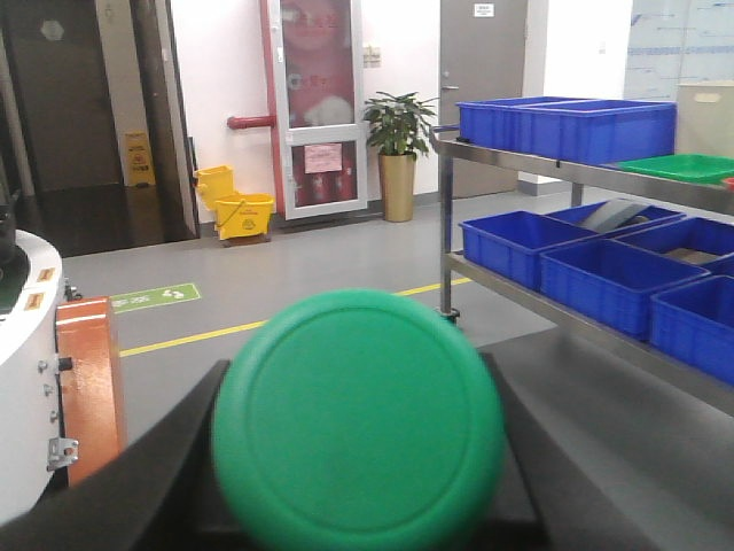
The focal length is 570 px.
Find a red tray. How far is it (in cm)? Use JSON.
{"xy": [728, 181], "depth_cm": 133.5}
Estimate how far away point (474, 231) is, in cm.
234.8
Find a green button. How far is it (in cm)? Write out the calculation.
Pixel: (359, 420)
Endpoints: (213, 420), (502, 420)
Size in pixels = 502 - 213 = 289 px
Real size: about 4.1 cm
Distance = focal length * real size / size in pixels = 570 * 4.1 / 289 = 8.1 cm
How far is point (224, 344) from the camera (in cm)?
259.6
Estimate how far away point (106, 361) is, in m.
0.978
